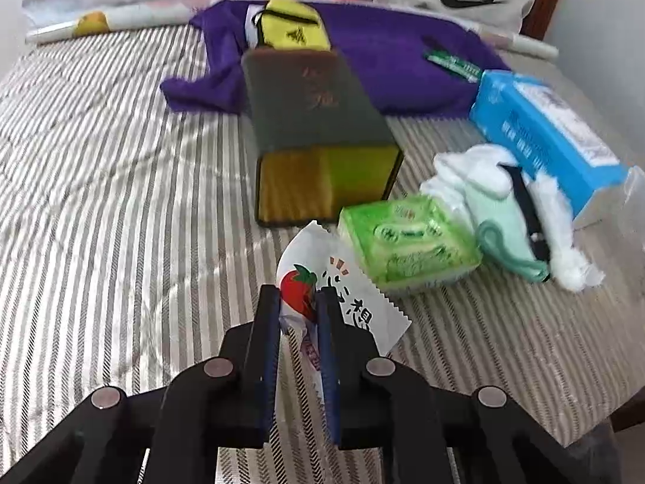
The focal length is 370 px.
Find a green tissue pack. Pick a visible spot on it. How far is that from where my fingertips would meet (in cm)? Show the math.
Where the fingertips would meet: pixel (296, 298), depth ≈ 13.1 cm
Green tissue pack: pixel (409, 246), depth ≈ 18.9 cm
Ahead = object depth - fingertip depth = 18.9 - 13.1 = 5.8 cm
Right of the fingertips ≈ 6.1 cm
Down from the fingertips ≈ -1.1 cm
Straight-line distance = sqrt(ahead^2 + right^2 + down^2) = sqrt(5.8^2 + 6.1^2 + (-1.1)^2) = 8.5 cm
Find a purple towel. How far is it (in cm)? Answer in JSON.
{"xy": [383, 47], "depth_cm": 41.7}
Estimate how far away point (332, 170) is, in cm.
19.3
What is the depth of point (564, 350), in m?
0.176
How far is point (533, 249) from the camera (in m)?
0.213
